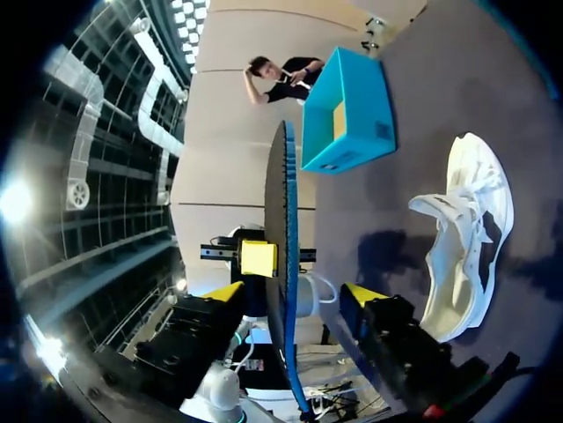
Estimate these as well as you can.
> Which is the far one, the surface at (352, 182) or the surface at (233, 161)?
surface at (233, 161)
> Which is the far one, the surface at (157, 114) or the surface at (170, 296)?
surface at (170, 296)
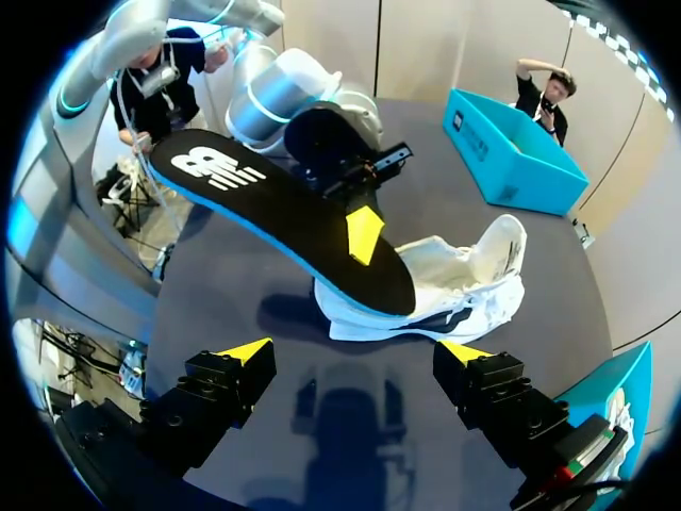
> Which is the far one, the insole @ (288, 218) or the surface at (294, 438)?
surface at (294, 438)
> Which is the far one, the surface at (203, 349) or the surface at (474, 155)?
surface at (474, 155)
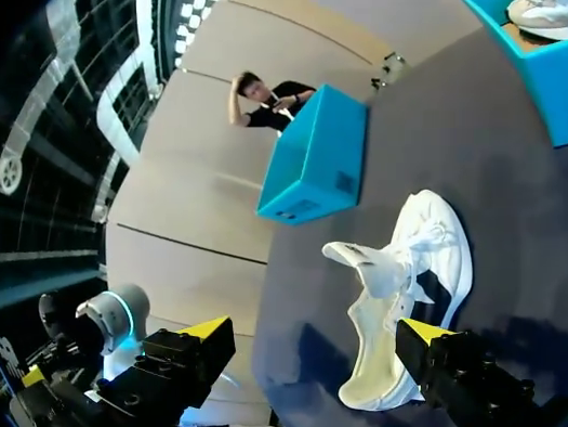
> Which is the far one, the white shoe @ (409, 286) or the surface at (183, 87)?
surface at (183, 87)
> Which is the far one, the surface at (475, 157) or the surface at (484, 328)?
surface at (475, 157)
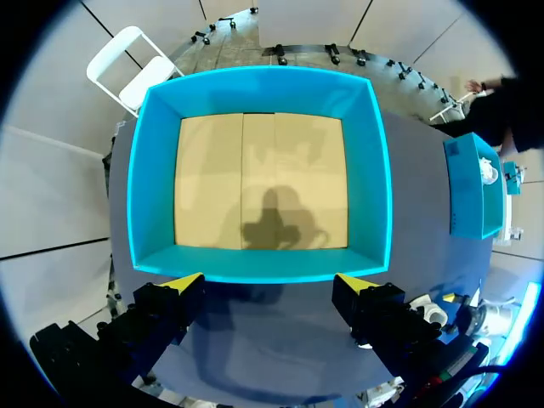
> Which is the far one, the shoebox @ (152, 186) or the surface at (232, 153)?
surface at (232, 153)
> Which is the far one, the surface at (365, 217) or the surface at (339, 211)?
surface at (339, 211)
